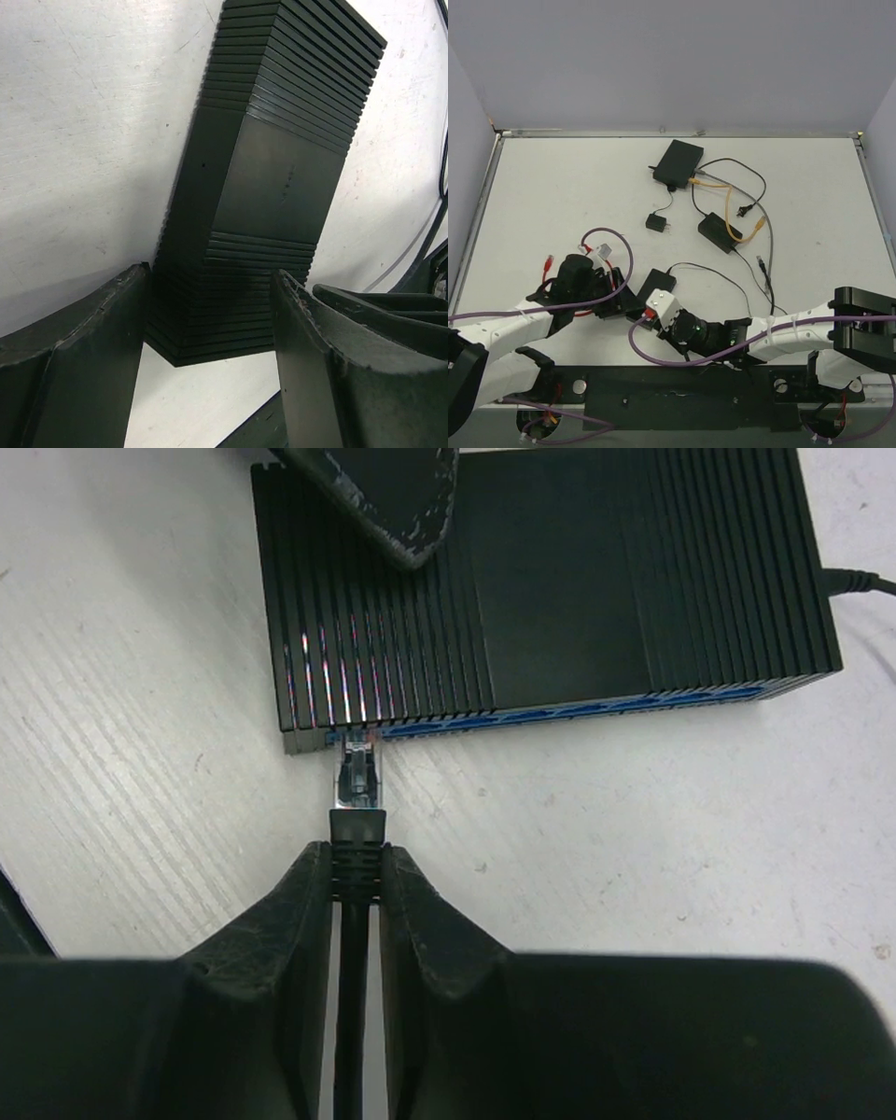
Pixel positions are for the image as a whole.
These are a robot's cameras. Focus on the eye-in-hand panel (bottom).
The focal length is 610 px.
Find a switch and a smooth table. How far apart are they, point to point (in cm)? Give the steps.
Switch: pixel (563, 574), depth ≈ 14.7 cm
Smooth table: pixel (647, 868), depth ≈ 17.2 cm
Gap across the image ≈ 8.1 cm
Depth gap = 17.2 − 14.7 = 2.5 cm
Distance = √(gap across the image² + depth gap²) = √(8.1² + 2.5²) = 8.5 cm
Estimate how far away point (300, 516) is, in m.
0.143
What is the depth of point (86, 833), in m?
0.161
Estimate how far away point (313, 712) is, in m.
0.141
